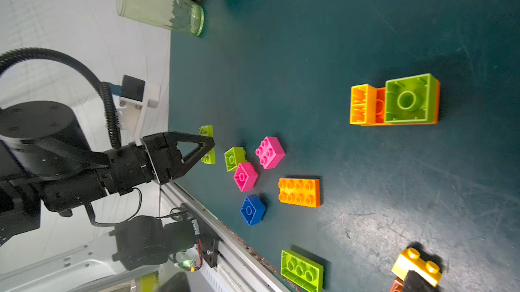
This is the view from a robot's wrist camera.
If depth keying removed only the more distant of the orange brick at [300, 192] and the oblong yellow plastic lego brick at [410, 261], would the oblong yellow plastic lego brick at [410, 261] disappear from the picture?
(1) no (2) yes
(1) no
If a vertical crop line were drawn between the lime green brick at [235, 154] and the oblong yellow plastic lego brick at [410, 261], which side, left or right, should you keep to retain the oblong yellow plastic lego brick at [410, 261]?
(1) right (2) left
(1) right
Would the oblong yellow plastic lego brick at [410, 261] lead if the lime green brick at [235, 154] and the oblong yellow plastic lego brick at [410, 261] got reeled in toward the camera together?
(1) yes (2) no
(1) yes
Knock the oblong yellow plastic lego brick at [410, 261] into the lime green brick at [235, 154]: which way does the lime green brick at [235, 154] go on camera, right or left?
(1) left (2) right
(1) left
